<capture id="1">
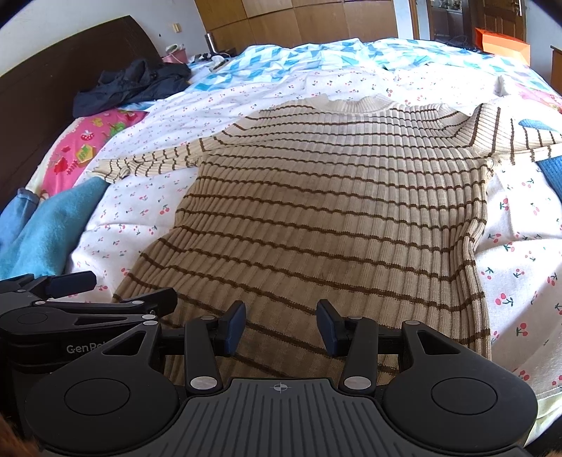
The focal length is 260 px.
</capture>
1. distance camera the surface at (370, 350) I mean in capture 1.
0.071 m
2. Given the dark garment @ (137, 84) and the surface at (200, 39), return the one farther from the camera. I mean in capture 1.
The surface at (200, 39)
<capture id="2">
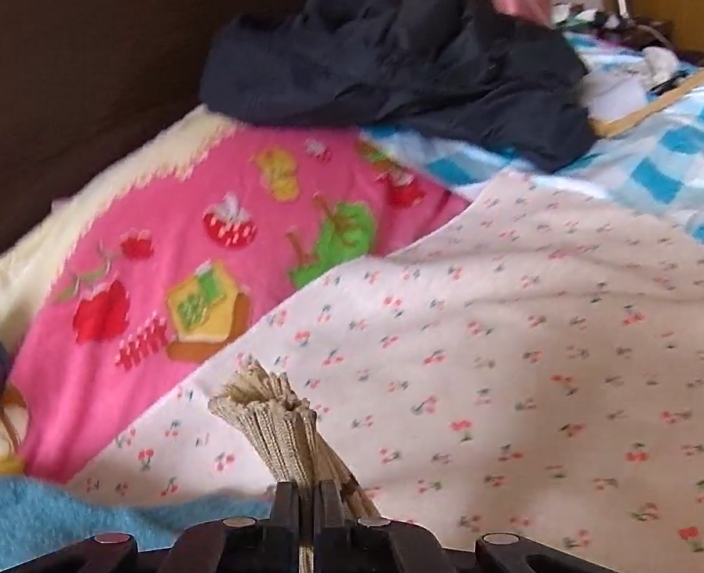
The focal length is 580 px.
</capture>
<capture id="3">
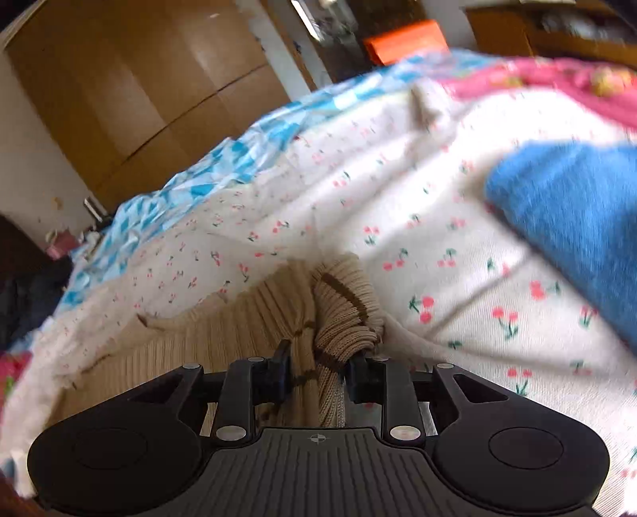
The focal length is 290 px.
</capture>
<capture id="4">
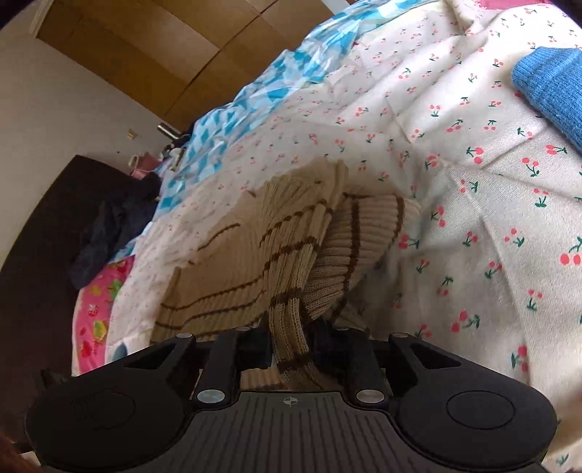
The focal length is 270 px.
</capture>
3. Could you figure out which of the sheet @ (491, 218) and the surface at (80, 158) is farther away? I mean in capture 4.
The surface at (80, 158)
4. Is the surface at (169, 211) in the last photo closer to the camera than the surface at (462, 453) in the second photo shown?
No
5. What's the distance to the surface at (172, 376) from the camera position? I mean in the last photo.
0.063 m
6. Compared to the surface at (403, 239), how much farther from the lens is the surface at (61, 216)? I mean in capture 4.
0.837 m
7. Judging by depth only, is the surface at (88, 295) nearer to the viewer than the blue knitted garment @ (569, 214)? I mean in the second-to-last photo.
No
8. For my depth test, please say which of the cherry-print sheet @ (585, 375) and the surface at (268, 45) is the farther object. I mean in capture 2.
The surface at (268, 45)
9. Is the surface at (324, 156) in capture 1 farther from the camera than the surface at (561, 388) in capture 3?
Yes
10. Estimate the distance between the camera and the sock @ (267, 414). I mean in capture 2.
0.152 m
